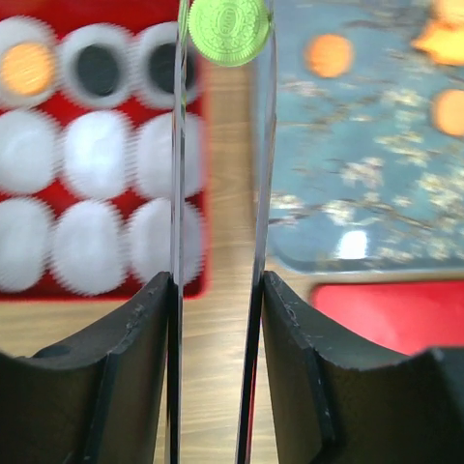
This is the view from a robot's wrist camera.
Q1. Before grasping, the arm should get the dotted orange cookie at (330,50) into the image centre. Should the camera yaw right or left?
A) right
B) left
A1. A

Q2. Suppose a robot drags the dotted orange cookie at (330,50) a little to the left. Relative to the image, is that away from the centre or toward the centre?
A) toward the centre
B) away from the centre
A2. A

